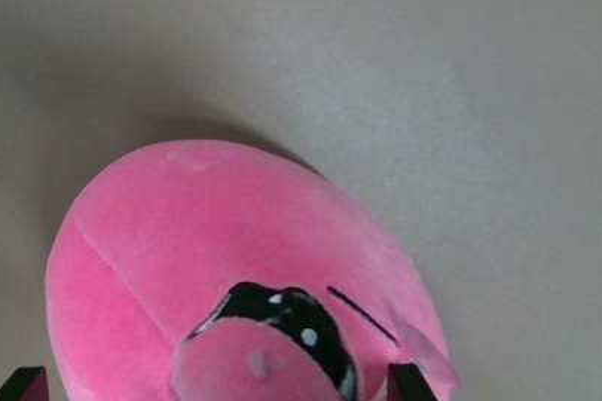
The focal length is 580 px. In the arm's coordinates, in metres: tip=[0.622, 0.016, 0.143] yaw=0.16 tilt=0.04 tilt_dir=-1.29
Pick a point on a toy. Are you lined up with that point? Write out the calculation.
Toy: at (223, 312)
Spot straight below the gripper: (218, 371)
Error right in the picture ≈ 0.000 m
Error up in the picture ≈ 0.009 m
Picture right, in the arm's axes = (cos(yaw), sin(yaw)) = (cos(0.16), sin(0.16)) = (0.987, 0.159)
Picture up, in the arm's axes = (-sin(yaw), cos(yaw)) = (-0.159, 0.987)
Move = error right · picture right + error up · picture up = 0.000 · (0.987, 0.159) + 0.009 · (-0.159, 0.987) = (-0.001, 0.009) m
Target = tip + move = (0.622, 0.016) + (-0.001, 0.009) = (0.621, 0.025) m
Distance to move = √((-0.001)² + 0.009²) = 0.009 m
Lined up (within 0.02 m)? 0.009 < 0.02, so yes
